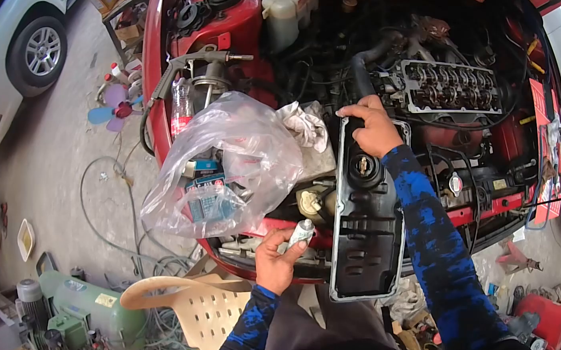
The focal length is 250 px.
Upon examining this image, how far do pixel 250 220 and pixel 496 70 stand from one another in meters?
0.94

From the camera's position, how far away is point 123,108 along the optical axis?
0.81m

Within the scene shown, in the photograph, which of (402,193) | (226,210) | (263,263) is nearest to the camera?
(402,193)

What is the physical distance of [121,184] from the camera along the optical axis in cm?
129.8

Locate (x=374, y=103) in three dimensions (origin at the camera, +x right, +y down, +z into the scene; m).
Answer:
(0.169, -0.137, 0.421)

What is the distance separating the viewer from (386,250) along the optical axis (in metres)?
0.50

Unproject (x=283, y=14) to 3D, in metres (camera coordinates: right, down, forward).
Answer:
(-0.009, -0.430, 0.554)

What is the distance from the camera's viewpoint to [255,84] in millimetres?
715

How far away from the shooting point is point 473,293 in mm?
225

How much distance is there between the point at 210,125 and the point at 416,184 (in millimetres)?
352

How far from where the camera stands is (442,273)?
28.0cm

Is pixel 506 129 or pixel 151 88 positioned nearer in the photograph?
pixel 151 88

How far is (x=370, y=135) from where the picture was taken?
0.39 metres

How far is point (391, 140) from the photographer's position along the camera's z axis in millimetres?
374

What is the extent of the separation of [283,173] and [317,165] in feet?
0.32

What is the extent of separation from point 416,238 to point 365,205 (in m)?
0.18

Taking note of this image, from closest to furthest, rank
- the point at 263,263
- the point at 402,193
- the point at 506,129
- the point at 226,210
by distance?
the point at 402,193 → the point at 263,263 → the point at 226,210 → the point at 506,129

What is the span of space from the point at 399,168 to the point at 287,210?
371 millimetres

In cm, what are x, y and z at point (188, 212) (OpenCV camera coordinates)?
(-20.0, 7.5, 50.3)

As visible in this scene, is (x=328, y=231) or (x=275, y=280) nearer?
(x=275, y=280)

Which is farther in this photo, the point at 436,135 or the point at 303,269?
the point at 436,135

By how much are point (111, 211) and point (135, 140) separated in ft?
1.55

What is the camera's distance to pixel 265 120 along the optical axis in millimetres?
478
